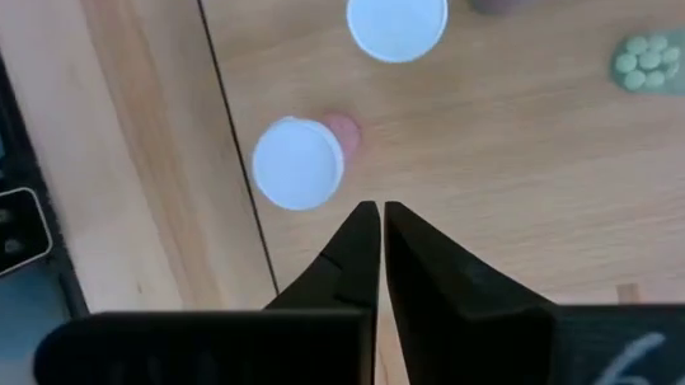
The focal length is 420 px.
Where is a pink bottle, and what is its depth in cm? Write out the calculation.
Location: (301, 163)
Edge pixels: (277, 205), (321, 119)
Apparent size = √((321 − 277)² + (205 − 119)²) = 97 px
Real size ≈ 2.9 cm
Depth = focal length × real size ÷ apparent size = 420 × 2.9 ÷ 97 = 12.6 cm
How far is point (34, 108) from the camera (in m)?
0.25
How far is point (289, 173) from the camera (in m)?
0.12
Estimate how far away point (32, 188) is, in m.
0.25
